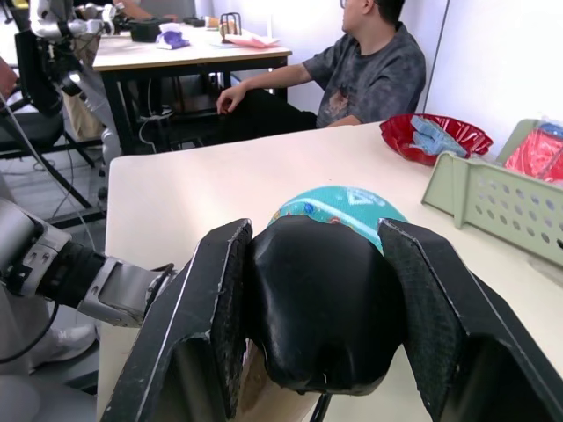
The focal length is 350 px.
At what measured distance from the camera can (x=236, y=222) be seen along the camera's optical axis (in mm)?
88

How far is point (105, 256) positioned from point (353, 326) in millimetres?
339

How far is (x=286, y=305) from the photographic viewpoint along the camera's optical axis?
0.229ft

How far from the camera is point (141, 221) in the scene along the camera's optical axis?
546 mm

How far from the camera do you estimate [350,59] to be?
47.01 inches

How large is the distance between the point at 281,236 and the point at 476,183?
0.506 metres

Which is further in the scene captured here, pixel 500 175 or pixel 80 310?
pixel 500 175

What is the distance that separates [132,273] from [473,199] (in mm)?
476

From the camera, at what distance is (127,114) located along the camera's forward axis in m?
1.465

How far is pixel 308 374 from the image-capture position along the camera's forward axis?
0.210 feet

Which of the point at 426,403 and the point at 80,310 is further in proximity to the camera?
the point at 80,310

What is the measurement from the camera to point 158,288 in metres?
0.341

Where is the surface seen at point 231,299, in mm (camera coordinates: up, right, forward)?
(-18, -10, 68)

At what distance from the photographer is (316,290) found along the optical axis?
0.071 meters

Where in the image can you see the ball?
[339,203]

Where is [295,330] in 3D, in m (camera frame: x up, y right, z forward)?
(-0.024, 0.003, 0.067)

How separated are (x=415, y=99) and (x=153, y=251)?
0.868 m

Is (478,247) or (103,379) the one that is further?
(478,247)
